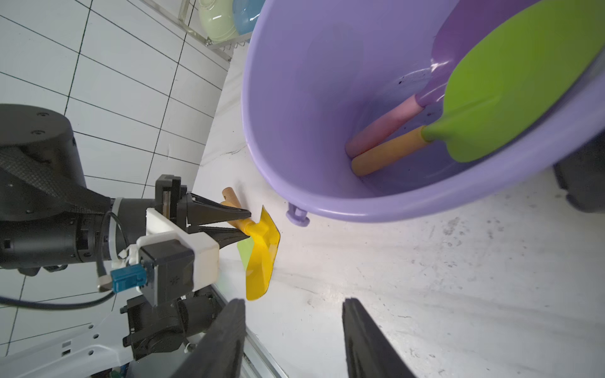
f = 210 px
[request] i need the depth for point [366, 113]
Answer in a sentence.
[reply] From the viewpoint of this photo, point [366, 113] is 29.6cm away.
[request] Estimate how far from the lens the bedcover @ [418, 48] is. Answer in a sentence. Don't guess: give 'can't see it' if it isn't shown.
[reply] can't see it
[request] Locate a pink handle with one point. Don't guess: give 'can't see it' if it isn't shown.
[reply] [383, 128]
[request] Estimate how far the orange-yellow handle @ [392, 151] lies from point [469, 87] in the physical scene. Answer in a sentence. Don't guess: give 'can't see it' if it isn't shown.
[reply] A straight line from point [469, 87] to the orange-yellow handle @ [392, 151] would be 7.9cm long.
